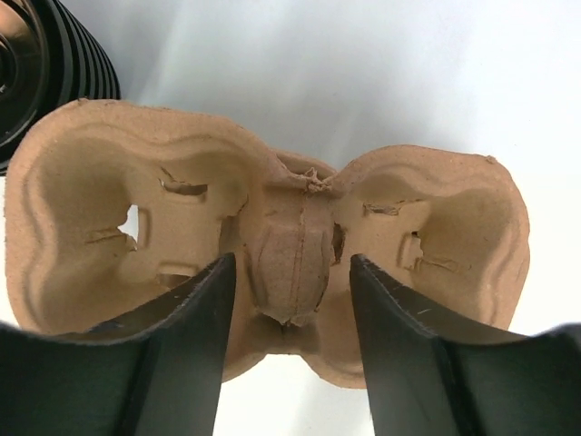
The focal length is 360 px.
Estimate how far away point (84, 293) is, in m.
0.152
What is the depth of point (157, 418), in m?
0.071
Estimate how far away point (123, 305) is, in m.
0.164
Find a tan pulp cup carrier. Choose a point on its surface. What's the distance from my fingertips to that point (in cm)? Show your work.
Where the fingertips would meet: pixel (291, 260), depth ≈ 14.9 cm
Tan pulp cup carrier: pixel (107, 161), depth ≈ 14.2 cm
Forward = object depth − fingertip depth = 14.2 − 14.9 = -0.7 cm
Right of the fingertips ≈ -7.4 cm
Down from the fingertips ≈ -4.1 cm
Total distance = √(forward² + right² + down²) = √((-0.7)² + (-7.4)² + (-4.1)²) = 8.5 cm
